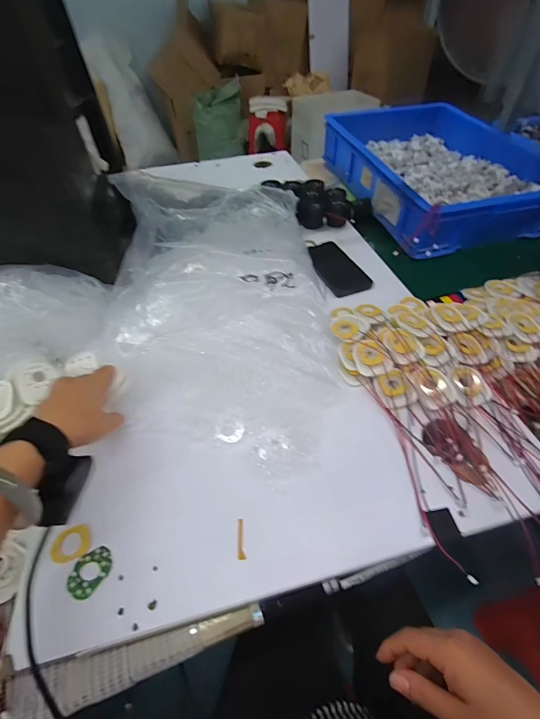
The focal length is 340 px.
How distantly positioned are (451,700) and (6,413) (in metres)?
0.539

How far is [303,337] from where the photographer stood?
1.607ft

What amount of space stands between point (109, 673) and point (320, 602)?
0.343 meters

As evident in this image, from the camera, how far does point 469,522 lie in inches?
14.10

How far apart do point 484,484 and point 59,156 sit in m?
0.675

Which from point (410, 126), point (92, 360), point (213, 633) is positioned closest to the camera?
point (213, 633)

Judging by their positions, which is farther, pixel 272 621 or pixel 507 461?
pixel 272 621

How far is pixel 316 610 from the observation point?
54.0 centimetres

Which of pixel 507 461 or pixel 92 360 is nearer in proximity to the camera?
pixel 507 461

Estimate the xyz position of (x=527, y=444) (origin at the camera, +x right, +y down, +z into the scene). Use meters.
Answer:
(0.313, 0.103, 0.410)

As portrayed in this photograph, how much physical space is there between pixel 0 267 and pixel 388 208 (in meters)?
0.791

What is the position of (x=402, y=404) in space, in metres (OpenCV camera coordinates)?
(0.176, 0.060, 0.446)

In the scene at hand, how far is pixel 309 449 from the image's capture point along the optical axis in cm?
41.2

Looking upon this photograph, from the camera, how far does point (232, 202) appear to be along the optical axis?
72.9 cm

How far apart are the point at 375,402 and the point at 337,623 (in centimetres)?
37.2

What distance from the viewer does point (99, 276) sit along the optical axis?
559 millimetres

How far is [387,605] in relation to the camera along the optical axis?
57.1cm

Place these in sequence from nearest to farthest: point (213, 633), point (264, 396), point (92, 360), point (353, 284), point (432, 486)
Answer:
point (213, 633) → point (432, 486) → point (264, 396) → point (92, 360) → point (353, 284)

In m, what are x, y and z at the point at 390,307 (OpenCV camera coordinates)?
(0.207, -0.090, 0.582)

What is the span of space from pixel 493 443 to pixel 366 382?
0.166m

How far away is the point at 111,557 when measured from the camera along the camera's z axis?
1.144 feet

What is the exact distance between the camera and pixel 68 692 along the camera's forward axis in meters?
0.302

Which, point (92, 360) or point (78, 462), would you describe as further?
point (92, 360)
